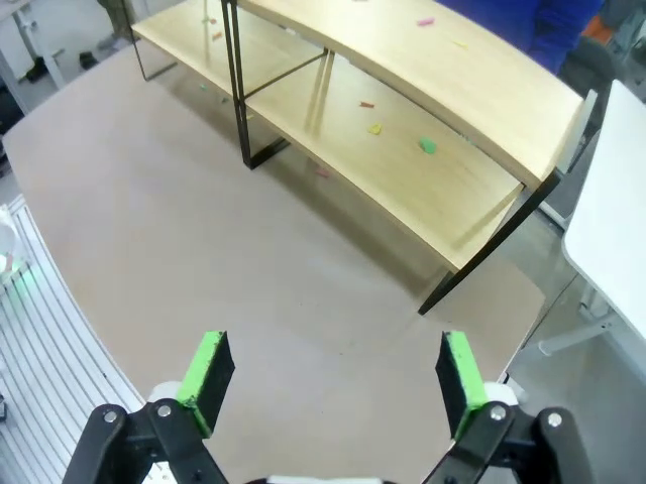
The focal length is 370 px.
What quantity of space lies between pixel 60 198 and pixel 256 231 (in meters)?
0.43

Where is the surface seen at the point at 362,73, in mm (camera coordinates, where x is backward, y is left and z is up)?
(-561, -67, 296)

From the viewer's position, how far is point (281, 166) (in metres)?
0.66

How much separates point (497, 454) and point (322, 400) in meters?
0.44

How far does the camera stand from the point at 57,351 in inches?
23.67

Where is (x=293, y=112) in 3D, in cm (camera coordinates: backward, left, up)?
(-50.9, 4.4, 20.1)

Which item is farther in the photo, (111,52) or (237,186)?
(111,52)

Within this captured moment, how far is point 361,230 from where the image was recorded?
617 millimetres

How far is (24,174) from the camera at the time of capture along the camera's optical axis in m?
0.62

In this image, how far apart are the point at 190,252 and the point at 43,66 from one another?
280.9 centimetres

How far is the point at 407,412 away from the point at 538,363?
4.116 feet

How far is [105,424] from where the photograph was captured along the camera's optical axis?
0.263 ft

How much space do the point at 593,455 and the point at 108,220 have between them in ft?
6.70

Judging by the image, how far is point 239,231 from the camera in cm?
59.9

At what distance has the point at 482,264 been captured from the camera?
60.7 centimetres

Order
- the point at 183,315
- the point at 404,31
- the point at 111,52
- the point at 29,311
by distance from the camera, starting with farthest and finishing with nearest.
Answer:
1. the point at 111,52
2. the point at 29,311
3. the point at 183,315
4. the point at 404,31

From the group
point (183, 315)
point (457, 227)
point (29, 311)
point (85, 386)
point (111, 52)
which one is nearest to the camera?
point (457, 227)

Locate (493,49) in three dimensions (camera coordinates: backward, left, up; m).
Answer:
(-0.337, -0.192, 0.225)

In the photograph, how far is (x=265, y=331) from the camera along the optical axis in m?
0.53

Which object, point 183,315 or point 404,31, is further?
point 183,315

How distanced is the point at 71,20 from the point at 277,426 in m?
3.82

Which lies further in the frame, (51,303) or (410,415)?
(51,303)

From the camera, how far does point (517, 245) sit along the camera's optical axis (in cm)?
162.5
